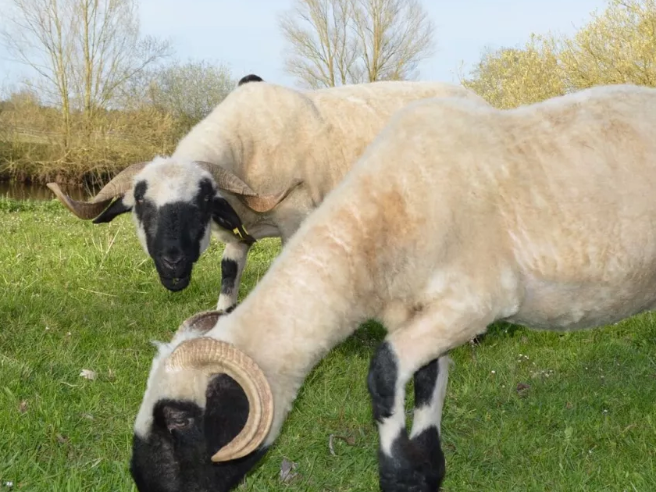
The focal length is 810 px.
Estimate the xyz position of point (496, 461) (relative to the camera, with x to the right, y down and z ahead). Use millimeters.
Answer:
(1001, 1275, 4829)

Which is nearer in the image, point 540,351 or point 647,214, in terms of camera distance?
point 647,214

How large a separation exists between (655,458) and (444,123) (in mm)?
2380

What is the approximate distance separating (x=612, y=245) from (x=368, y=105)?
432 centimetres

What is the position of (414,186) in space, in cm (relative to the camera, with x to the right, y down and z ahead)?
(44, -31, 412)

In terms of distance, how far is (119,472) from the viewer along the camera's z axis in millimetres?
4376

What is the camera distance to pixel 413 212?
4063 millimetres

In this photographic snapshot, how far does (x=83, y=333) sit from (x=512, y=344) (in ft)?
12.0

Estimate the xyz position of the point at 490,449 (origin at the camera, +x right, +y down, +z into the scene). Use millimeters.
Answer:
(1001, 1247, 5013)

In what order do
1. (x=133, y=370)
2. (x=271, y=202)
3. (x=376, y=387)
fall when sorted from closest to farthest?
(x=376, y=387) < (x=133, y=370) < (x=271, y=202)

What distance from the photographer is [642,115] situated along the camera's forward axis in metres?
4.48

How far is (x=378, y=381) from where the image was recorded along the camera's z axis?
12.8 feet

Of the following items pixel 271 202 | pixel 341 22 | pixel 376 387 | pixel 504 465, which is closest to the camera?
pixel 376 387

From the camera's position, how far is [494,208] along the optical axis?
13.7 ft

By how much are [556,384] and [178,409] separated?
3297mm

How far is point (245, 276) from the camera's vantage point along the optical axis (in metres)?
9.60

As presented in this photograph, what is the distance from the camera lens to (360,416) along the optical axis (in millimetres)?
5460

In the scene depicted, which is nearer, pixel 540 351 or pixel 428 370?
pixel 428 370

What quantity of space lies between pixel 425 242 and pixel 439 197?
0.25 meters

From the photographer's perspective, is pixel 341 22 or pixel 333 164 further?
pixel 341 22

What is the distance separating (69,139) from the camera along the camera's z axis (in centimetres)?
3547

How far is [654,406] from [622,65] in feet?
70.7

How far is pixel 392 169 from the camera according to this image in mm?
4210
